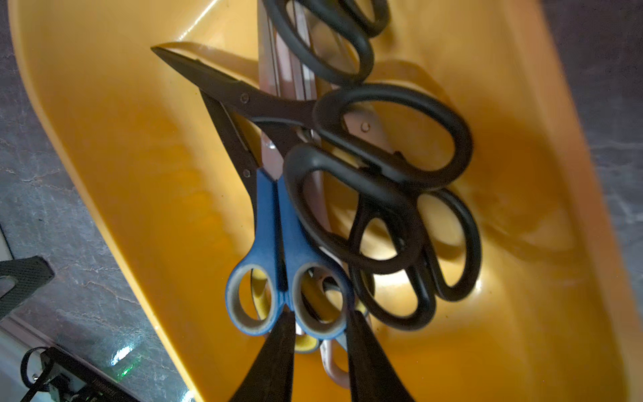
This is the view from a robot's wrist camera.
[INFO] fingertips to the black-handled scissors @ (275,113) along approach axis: 1.9 inches
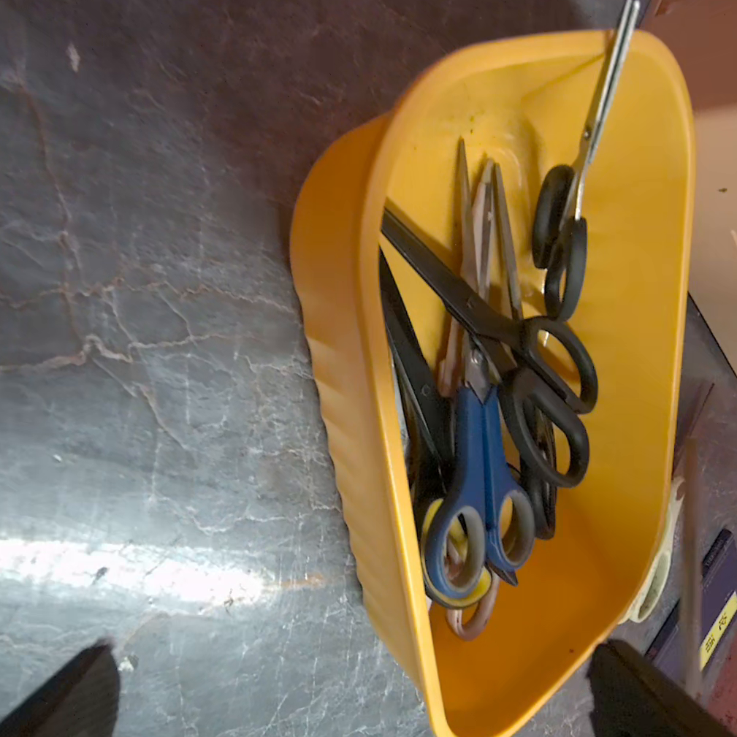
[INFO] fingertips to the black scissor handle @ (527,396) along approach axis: 4.8 inches
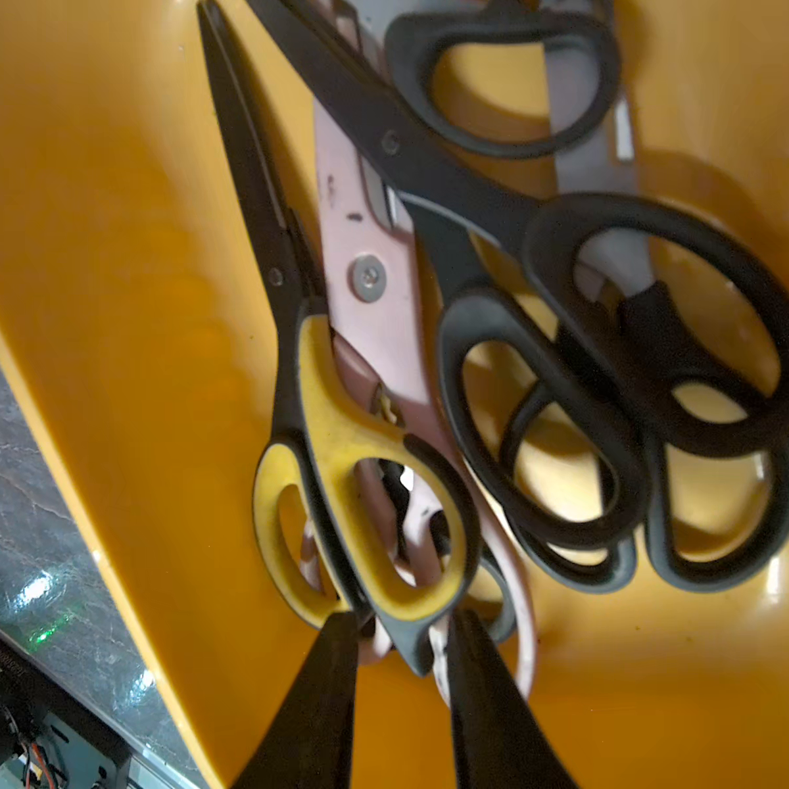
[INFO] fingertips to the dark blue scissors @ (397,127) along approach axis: 2.1 inches
